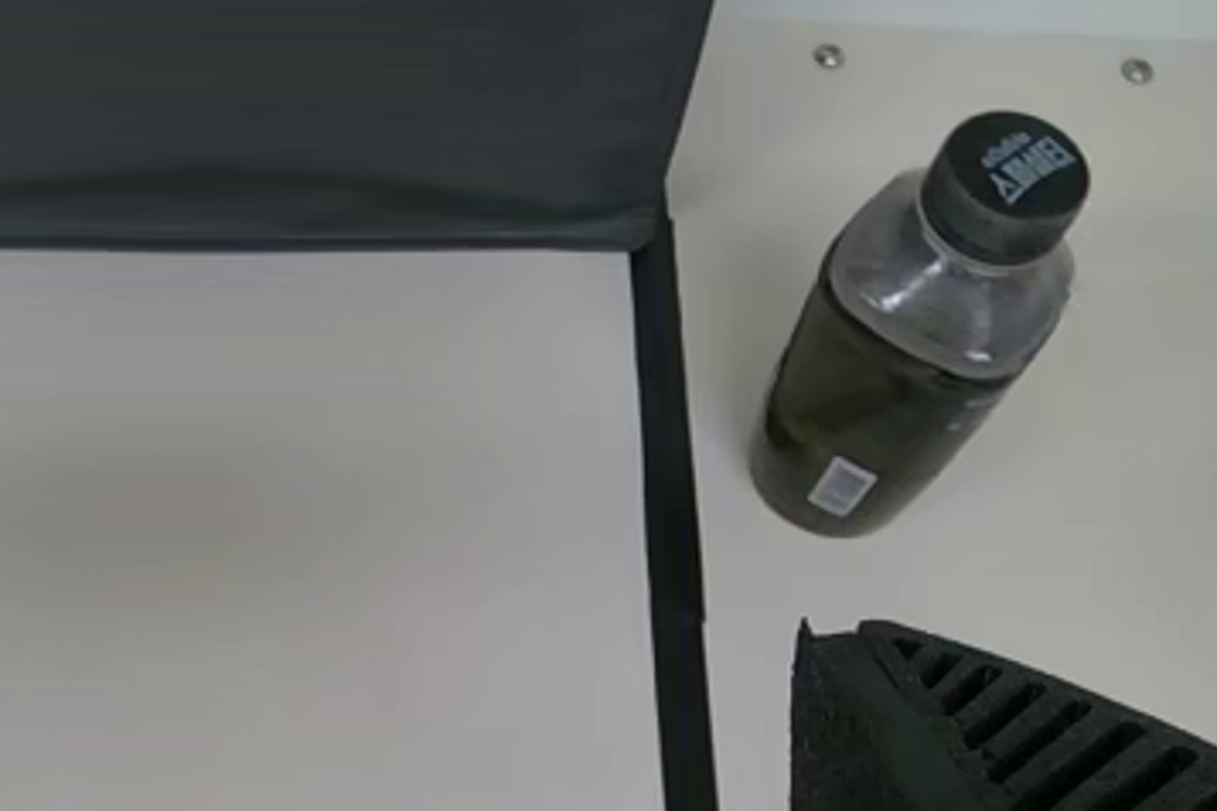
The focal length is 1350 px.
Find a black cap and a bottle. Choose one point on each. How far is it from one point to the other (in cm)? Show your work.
Black cap: at (1007, 178), depth: about 34.9 cm
Bottle: at (939, 298), depth: about 37.2 cm
Difference across the image: about 2.9 cm
Depth difference = 37.2 - 34.9 = 2.3 cm
Total distance = sqrt(difference across the image^2 + depth difference^2) = sqrt(2.9^2 + 2.3^2) = 3.7 cm
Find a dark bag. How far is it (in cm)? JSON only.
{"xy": [144, 1], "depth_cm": 41.8}
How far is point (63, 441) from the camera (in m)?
0.49
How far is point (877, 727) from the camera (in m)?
0.10
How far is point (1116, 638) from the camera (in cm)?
47.7
